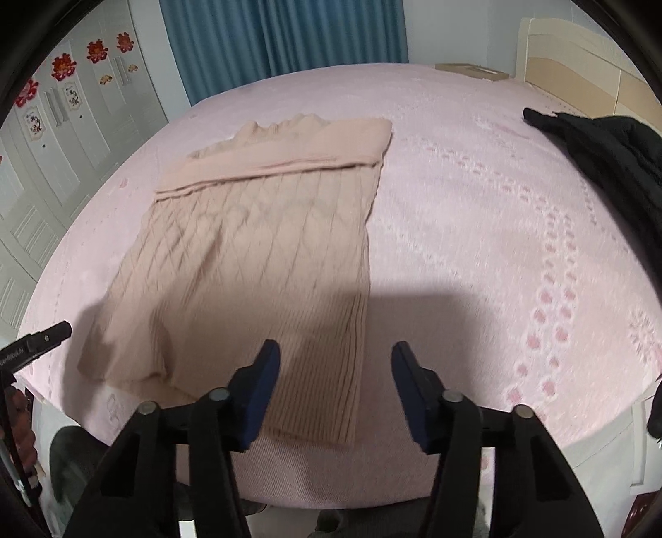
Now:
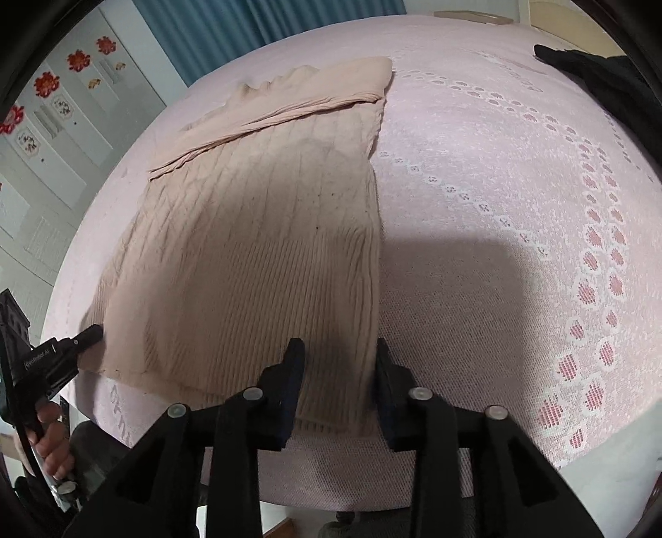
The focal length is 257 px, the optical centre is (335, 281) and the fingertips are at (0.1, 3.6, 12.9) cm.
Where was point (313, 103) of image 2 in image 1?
[319, 159]
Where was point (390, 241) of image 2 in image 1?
[377, 297]
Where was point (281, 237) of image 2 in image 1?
[280, 284]
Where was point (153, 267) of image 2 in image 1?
[164, 287]
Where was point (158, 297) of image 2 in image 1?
[166, 314]
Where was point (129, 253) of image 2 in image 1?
[137, 268]
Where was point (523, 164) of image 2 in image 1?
[493, 234]
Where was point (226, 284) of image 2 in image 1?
[232, 313]
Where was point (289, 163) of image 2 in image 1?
[298, 218]
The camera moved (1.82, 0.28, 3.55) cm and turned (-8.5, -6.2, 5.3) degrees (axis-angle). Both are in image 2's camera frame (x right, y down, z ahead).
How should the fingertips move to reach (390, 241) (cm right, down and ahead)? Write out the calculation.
Same point in image 1: (377, 297)
Lens distortion: small
Corrected for the turn = (377, 297) rotated by (8.5, 6.2, -5.3) degrees = (406, 253)
Parallax in x = 406 - 390 = 16 px
Pixels from centre = 406 - 335 = 71 px
Depth = (focal length * move right - pixels from centre * move ahead) / parallax = (257 * 1.82 - 71 * 3.55) / 16 = (467.74 - 252.05) / 16 = 215.69 / 16 = 13.5 cm
Right of the camera = (x - centre x) * depth / focal length = (390 - 335) * 13.5 / 257 = 2.9 cm
Down from the camera = (y - centre y) * depth / focal length = (241 - 281) * 13.5 / 257 = -2.1 cm
From the fingertips = (right, down, depth) - fingertips = (2.9, -2.1, 13.5) - (0.1, 3.6, 12.9) = (2.8, -5.7, 0.6) cm
Between the fingers? no
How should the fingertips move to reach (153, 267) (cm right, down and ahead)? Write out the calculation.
Same point in image 1: (164, 287)
Lens distortion: too large to triangulate
Estimated depth ≈ 18.9 cm
Right of the camera ≈ -16.5 cm
Down from the camera ≈ -1.2 cm
From the fingertips = (right, down, depth) - fingertips = (-16.5, -1.2, 18.9) - (0.1, 3.6, 12.9) = (-16.6, -4.8, 6.0) cm
Between the fingers? no
